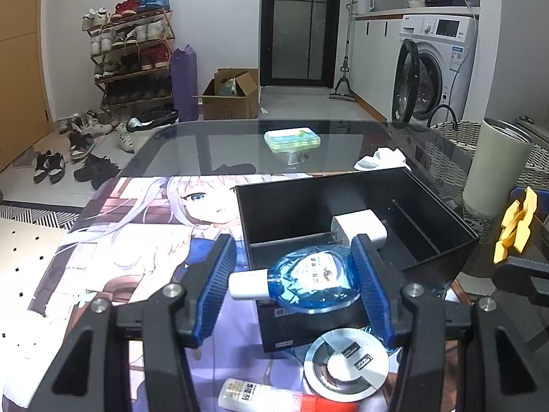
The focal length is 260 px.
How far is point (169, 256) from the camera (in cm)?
23.3
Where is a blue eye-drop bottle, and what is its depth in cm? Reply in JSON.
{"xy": [313, 280], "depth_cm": 10.0}
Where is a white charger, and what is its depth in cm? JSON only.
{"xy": [360, 226], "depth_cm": 24.5}
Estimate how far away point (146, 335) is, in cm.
5.4
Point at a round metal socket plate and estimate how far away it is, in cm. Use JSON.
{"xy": [347, 360], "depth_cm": 14.0}
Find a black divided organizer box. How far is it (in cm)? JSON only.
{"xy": [461, 233], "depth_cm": 18.3}
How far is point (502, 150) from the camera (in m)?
0.246
